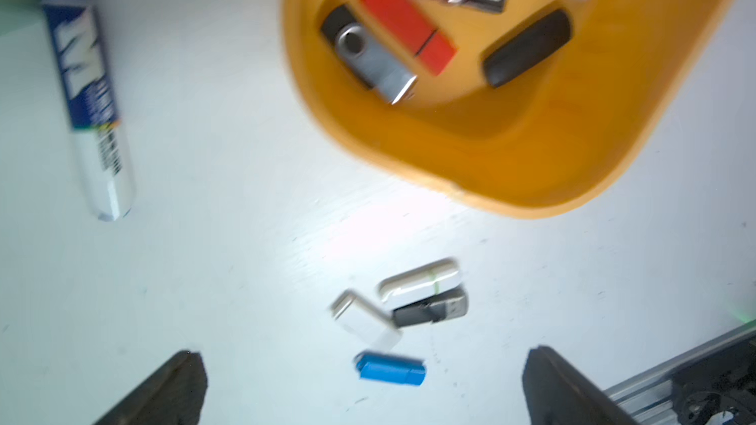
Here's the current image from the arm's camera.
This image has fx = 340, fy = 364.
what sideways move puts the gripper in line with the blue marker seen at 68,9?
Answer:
125 millimeters to the left
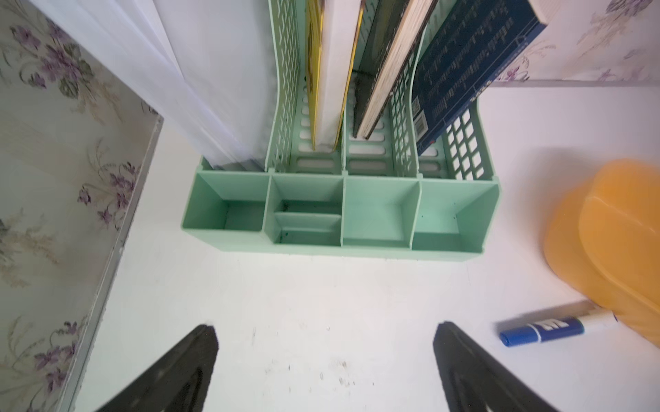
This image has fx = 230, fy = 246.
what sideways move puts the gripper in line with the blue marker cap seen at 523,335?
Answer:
219 millimeters to the right
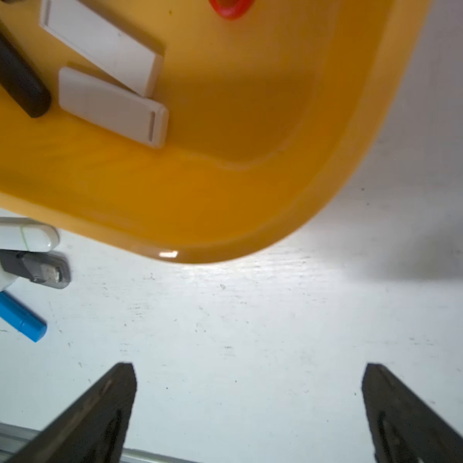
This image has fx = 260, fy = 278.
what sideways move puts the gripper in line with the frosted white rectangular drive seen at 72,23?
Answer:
76 millimeters to the left
